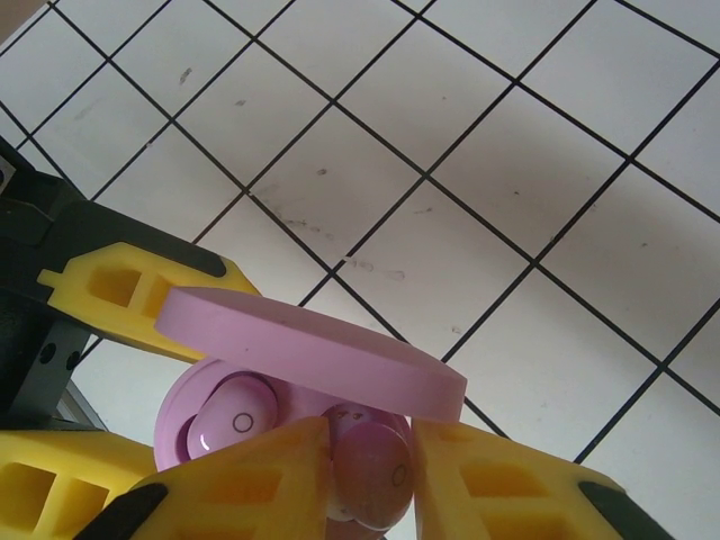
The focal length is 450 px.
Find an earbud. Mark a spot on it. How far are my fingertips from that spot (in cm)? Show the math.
Where the fingertips would meet: at (369, 438), depth: about 9.3 cm
Earbud: at (241, 410), depth: about 9.2 cm
Forward = object depth - fingertip depth = 9.2 - 9.3 = -0.1 cm
Right of the fingertips: about -2.7 cm
Down from the fingertips: about -0.6 cm
Total distance = sqrt(forward^2 + right^2 + down^2) = sqrt((-0.1)^2 + (-2.7)^2 + (-0.6)^2) = 2.8 cm
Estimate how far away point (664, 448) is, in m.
0.27
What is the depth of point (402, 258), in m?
0.32
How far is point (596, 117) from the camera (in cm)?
31.7
